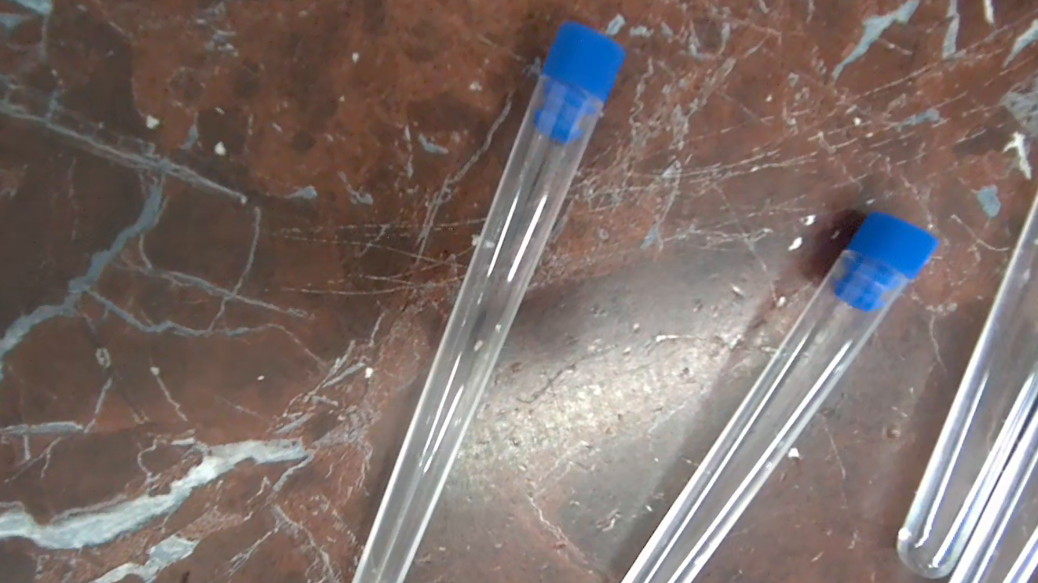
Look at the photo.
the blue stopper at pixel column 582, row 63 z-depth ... 0.11 m
